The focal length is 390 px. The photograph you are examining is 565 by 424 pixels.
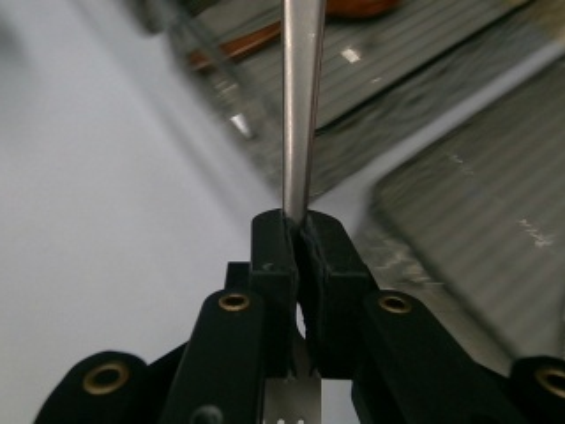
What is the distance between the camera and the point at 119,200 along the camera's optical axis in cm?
22.8

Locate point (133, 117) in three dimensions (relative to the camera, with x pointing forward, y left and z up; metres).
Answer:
(0.254, 0.102, 0.064)

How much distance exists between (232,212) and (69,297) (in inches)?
4.01

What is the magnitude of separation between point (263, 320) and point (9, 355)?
0.20 metres

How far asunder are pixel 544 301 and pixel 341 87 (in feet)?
0.57

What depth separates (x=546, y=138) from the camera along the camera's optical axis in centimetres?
25.6

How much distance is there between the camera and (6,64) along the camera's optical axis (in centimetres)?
27.3

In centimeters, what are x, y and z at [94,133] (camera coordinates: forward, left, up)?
(24.8, 12.6, 5.3)

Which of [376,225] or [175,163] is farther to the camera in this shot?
[175,163]

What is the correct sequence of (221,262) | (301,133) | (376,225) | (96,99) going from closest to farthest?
(301,133) → (376,225) → (221,262) → (96,99)

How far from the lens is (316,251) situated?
0.274 ft

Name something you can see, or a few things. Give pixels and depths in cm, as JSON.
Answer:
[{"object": "metal shaft", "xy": [302, 106], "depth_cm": 8.6}]

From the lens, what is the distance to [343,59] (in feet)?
0.92

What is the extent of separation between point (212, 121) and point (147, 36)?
99mm

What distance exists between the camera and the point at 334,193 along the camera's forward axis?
0.23 metres

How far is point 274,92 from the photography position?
0.866 feet

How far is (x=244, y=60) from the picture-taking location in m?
0.28

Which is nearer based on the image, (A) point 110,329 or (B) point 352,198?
(A) point 110,329
